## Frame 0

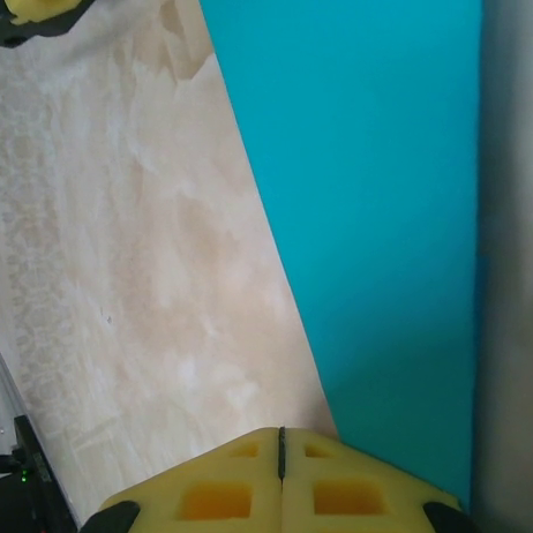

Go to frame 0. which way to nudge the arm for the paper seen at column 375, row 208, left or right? right
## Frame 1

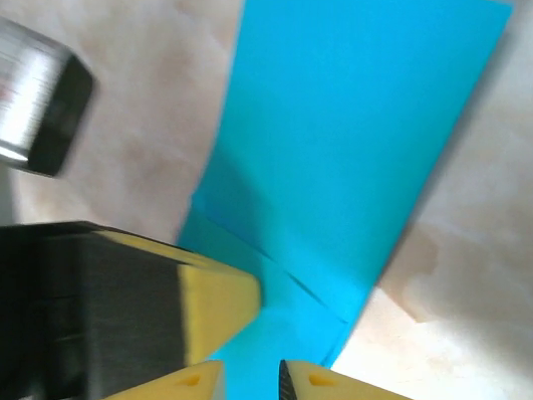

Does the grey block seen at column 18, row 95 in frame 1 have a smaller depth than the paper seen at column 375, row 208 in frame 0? no
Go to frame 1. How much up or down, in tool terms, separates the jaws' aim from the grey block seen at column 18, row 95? up: 57 mm
